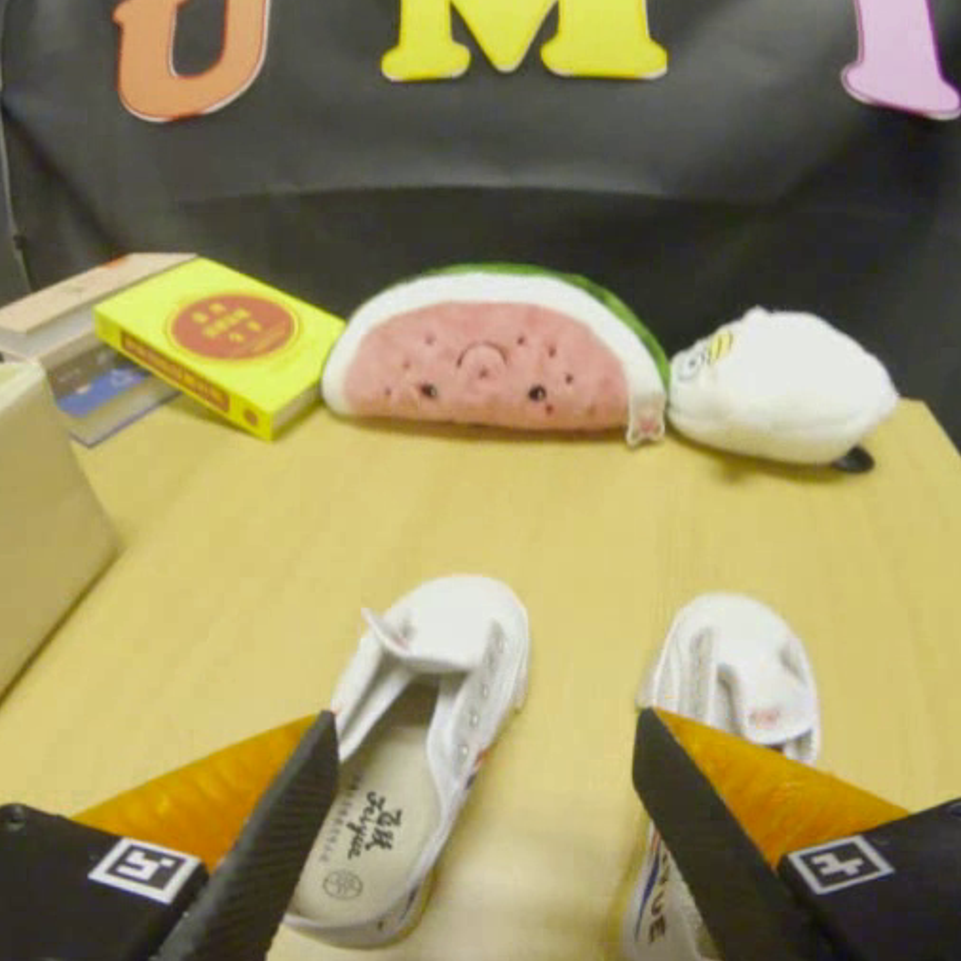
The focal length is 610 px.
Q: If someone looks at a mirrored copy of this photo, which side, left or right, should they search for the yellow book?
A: right
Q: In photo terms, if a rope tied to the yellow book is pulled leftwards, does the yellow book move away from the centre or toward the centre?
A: away from the centre
